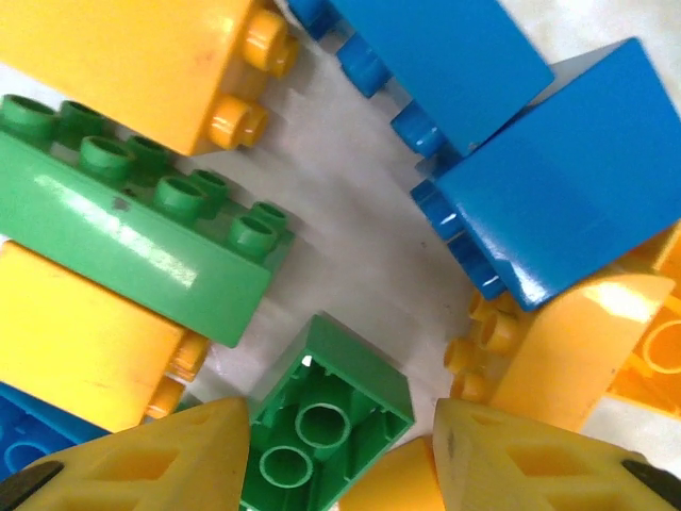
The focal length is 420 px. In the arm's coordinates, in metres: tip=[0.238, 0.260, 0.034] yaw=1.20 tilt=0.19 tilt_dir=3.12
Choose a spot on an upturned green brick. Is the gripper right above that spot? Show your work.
Upturned green brick: at (325, 421)
Going straight down, the gripper lands at: (344, 407)
Gap right in the image ~ -0.005 m
Gap up in the image ~ -0.007 m
Image right, in the arm's axes = (cos(yaw), sin(yaw)) = (cos(1.20), sin(1.20)) = (0.362, 0.932)
Image up, in the arm's axes = (-sin(yaw), cos(yaw)) = (-0.932, 0.362)
Move = gap right * image right + gap up * image up = -0.005 * (0.362, 0.932) + (-0.007) * (-0.932, 0.362) = (0.005, -0.007) m
Target = tip + move = (0.238, 0.260) + (0.005, -0.007) = (0.243, 0.253) m
Distance to move = sqrt(0.005**2 + (-0.007)**2) = 0.009 m
Lined up (within 0.02 m)? 0.009 < 0.02, so yes
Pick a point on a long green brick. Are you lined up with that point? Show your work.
Long green brick: at (128, 234)
Going straight down, the gripper lands at: (344, 407)
Gap right in the image ~ -0.040 m
Gap up in the image ~ 0.044 m
Image right, in the arm's axes = (cos(yaw), sin(yaw)) = (cos(1.20), sin(1.20)) = (0.362, 0.932)
Image up, in the arm's axes = (-sin(yaw), cos(yaw)) = (-0.932, 0.362)
Move = gap right * image right + gap up * image up = -0.040 * (0.362, 0.932) + 0.044 * (-0.932, 0.362) = (-0.055, -0.021) m
Target = tip + move = (0.238, 0.260) + (-0.055, -0.021) = (0.183, 0.239) m
Distance to move = sqrt((-0.055)**2 + (-0.021)**2) = 0.059 m
Lined up (within 0.02 m)? 0.059 >= 0.02, so no
